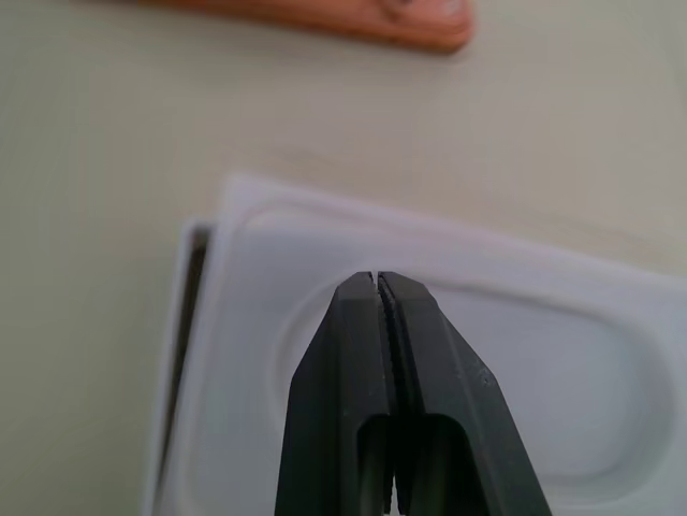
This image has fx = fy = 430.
1. How far away from the viewer does the surface at (276, 380) sit?
around 9.9 cm
2. How far back from the lens is the surface at (462, 38)?
around 17.3 cm
3. Is the surface at (466, 23) in excess of 33 cm from the lens? (Y/N)
N
4. is the surface at (399, 405) further away than 3 cm from cam
(Y/N)
Y
5. closest to cam between the surface at (421, 296) and the surface at (248, 393)?
the surface at (421, 296)
6. Give the depth of the surface at (296, 401) relative to the camera.
around 6.3 cm
7. Roughly how far is the surface at (296, 401) from the surface at (248, 393) in the actual scene?
around 3.9 cm
